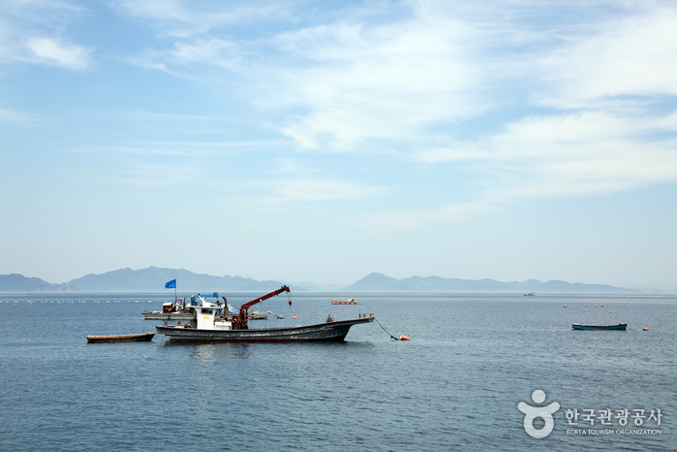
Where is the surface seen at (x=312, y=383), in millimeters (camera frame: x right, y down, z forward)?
(-2366, 14241, 45188)

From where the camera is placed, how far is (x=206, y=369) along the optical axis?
53125mm

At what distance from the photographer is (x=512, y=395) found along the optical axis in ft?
132

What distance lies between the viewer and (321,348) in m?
66.9

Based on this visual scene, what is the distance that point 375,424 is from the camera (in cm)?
3278

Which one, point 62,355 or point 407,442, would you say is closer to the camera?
point 407,442

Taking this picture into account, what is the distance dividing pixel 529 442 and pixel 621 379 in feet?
74.4

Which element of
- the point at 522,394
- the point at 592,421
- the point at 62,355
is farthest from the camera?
the point at 62,355

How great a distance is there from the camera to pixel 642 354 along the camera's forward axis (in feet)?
210

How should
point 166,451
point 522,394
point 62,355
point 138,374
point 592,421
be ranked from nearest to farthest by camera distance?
point 166,451 → point 592,421 → point 522,394 → point 138,374 → point 62,355

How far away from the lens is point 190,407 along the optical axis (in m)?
37.4

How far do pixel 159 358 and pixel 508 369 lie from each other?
1583 inches

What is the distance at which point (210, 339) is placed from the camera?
236 ft

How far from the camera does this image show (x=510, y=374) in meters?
48.9

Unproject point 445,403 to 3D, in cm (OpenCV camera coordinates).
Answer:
(812, 1347, 3806)

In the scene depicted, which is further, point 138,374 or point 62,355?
point 62,355

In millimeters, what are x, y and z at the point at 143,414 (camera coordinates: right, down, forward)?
(-13777, 13332, 35344)

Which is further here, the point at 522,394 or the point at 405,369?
the point at 405,369

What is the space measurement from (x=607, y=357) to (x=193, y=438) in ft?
171

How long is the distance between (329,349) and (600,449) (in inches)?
1626

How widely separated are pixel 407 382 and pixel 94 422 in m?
25.6

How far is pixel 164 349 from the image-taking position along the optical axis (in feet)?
222

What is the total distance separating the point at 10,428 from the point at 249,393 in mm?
16883
